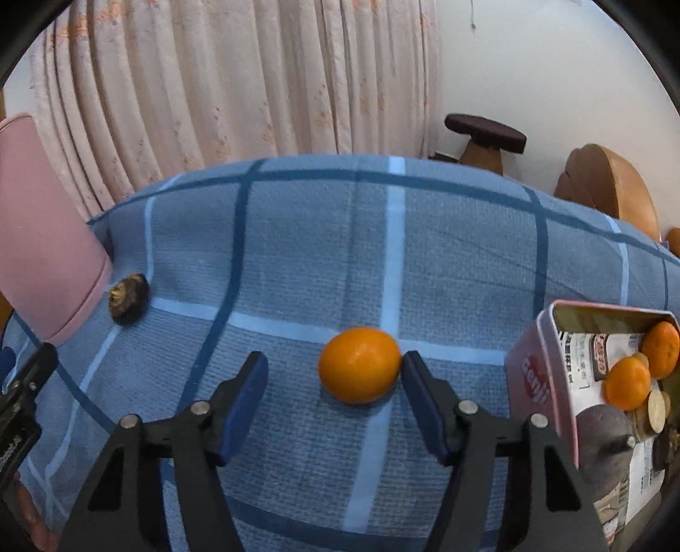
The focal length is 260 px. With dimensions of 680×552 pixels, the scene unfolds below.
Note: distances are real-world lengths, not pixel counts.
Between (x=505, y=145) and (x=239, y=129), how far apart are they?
5.304 feet

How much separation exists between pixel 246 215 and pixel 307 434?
144mm

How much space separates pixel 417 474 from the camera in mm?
93

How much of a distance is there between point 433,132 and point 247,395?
8.053 feet

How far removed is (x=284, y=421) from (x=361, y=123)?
152.3 centimetres

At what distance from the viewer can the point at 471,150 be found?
1.456 m

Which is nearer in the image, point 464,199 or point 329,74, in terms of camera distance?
point 464,199

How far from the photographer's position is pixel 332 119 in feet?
3.374

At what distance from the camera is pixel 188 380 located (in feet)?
0.434

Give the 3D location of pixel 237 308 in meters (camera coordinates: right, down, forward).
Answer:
(-0.062, 0.012, 0.163)

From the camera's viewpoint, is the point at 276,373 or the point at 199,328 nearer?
the point at 276,373

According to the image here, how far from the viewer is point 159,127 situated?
58.8 centimetres

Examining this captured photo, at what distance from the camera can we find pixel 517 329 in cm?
13.4

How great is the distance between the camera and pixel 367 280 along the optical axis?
0.156 meters

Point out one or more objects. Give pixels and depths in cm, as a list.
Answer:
- tin (536,374): 8.9 cm
- orange (360,370): 10.5 cm
- worktop (446,263): 14.6 cm

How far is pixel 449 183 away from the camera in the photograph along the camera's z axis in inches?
5.81

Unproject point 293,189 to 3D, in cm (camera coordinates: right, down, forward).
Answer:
(-2.6, -6.8, 16.5)

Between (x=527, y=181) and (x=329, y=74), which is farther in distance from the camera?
(x=527, y=181)
